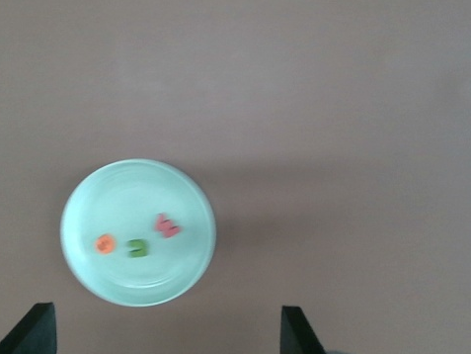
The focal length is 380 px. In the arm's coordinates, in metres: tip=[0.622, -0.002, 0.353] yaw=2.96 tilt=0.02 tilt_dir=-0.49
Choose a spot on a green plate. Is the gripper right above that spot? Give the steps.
Green plate: pixel (137, 283)
Where the gripper would land: (192, 191)
Offset right in the image: about -0.077 m
Offset up in the image: about -0.128 m
Image right, in the arm's axes = (cos(yaw), sin(yaw)) = (cos(2.96), sin(2.96)) = (-0.984, 0.181)
Image up, in the arm's axes = (-sin(yaw), cos(yaw)) = (-0.181, -0.984)
Move = offset right * image right + offset up * image up = -0.077 * (-0.984, 0.181) + (-0.128) * (-0.181, -0.984) = (0.099, 0.112) m
Target = tip + move = (0.622, -0.002) + (0.099, 0.112) = (0.721, 0.110) m
Length of the move = sqrt(0.099^2 + 0.112^2) = 0.149 m
Lined up (within 0.02 m)? 0.149 >= 0.02, so no
